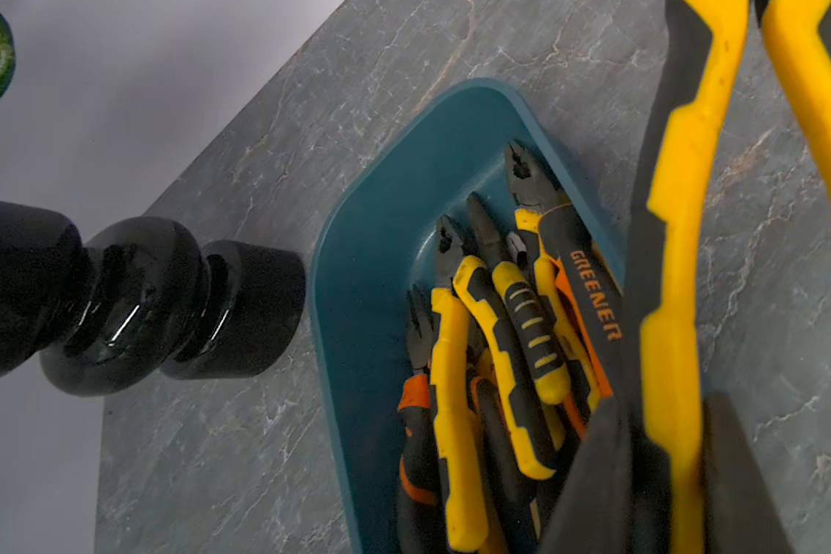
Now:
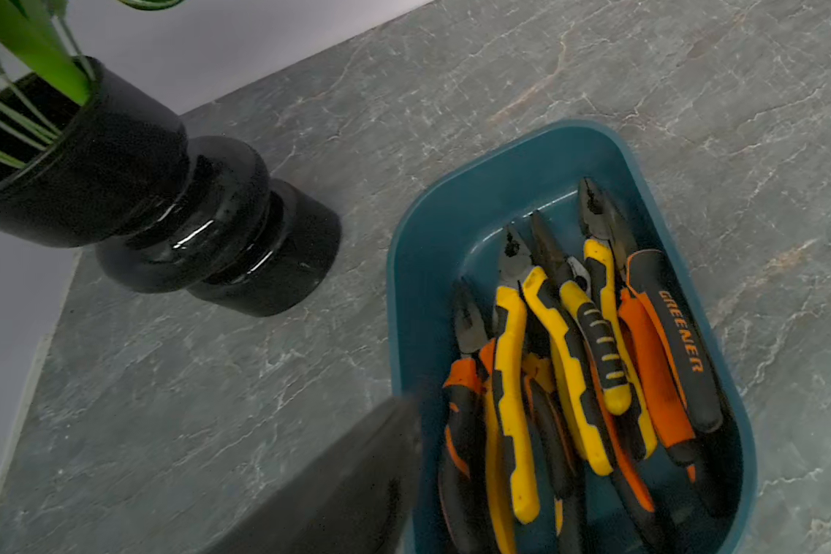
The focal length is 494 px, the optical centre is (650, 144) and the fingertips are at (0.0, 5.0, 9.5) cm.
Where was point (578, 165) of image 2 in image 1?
[503, 129]
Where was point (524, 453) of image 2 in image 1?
[461, 473]
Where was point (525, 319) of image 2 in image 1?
[463, 317]
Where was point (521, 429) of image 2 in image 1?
[459, 445]
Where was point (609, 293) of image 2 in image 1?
[544, 263]
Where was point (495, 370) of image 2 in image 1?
[433, 384]
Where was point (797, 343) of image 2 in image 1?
[768, 258]
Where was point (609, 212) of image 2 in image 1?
[534, 172]
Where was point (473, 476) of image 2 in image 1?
[436, 504]
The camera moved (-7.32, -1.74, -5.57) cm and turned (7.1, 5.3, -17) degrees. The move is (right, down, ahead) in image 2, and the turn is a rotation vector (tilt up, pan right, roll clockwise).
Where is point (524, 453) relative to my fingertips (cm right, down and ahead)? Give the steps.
Same point in image 1: (461, 473)
Lens distortion: small
With the camera's turn undone = (461, 473) rotated by (-7.1, -5.3, 17) degrees = (273, 499)
Disparity in x = 273 - 524 = -251 px
Pixels from centre = 273 - 650 = -377 px
Depth = (focal length · move right - pixels from centre · move ahead) / disparity = (494 · (-7.32) - (-377) · (-5.57)) / (-251) = (-3616.08 - 2099.89) / (-251) = -5715.97 / (-251) = 22.8 cm
Right of the camera ≈ -5.8 cm
Down from the camera ≈ 13.4 cm
Offset = (right, down, depth) - fingertips = (-5.8, 13.4, 22.8) - (0.0, 5.0, 9.5) = (-5.8, 8.4, 13.3) cm
Would closing now pinch that exact spot? no
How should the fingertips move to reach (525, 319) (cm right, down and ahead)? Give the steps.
Same point in image 1: (463, 317)
Lens distortion: small
With the camera's turn undone = (463, 317) rotated by (-7.1, -5.3, 17) degrees = (342, 321)
Disparity in x = 342 - 525 = -183 px
Pixels from centre = 342 - 650 = -308 px
Depth = (focal length · move right - pixels from centre · move ahead) / disparity = (494 · (-7.32) - (-308) · (-5.57)) / (-183) = (-3616.08 - 1715.56) / (-183) = -5331.64 / (-183) = 29.1 cm
Right of the camera ≈ -7.4 cm
Down from the camera ≈ 9.7 cm
Offset = (right, down, depth) - fingertips = (-7.4, 9.7, 29.1) - (0.0, 5.0, 9.5) = (-7.4, 4.7, 19.6) cm
Would closing now pinch that exact spot? no
